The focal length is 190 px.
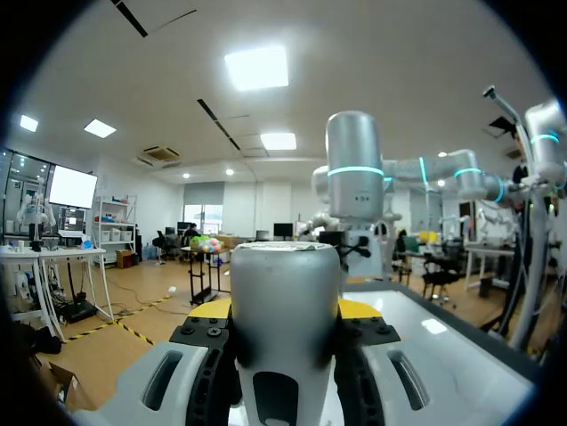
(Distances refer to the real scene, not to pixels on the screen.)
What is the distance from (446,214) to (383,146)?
9.515 feet

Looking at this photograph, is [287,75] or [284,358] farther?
[287,75]

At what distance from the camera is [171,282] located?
275.6 cm

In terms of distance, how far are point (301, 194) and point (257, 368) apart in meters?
4.929

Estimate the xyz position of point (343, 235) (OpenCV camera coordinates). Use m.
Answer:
(0.095, 0.036, 0.288)

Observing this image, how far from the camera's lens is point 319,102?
216.3 cm

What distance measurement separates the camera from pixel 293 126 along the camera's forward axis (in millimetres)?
2809

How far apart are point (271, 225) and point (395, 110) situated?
3856mm

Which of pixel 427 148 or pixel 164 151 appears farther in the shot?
pixel 164 151

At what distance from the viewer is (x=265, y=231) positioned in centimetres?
479.3

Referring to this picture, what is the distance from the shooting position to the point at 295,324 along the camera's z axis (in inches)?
2.57

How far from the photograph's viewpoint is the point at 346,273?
0.916ft

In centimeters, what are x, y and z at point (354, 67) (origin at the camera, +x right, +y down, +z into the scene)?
(72.7, -153.7, 143.2)

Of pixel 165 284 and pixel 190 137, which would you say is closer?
pixel 165 284

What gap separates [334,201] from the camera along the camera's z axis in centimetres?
29.5

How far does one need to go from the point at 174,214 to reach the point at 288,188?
3639 millimetres

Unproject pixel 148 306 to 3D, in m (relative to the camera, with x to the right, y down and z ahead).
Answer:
(-1.679, 1.122, 1.665)

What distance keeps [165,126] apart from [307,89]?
89.97 inches

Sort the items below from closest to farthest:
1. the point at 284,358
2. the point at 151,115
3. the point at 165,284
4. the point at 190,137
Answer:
the point at 284,358, the point at 151,115, the point at 165,284, the point at 190,137

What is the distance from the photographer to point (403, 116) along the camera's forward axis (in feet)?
6.798

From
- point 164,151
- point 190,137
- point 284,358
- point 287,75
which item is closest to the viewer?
point 284,358

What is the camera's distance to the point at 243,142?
10.917 ft

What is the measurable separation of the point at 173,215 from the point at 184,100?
4.232 metres
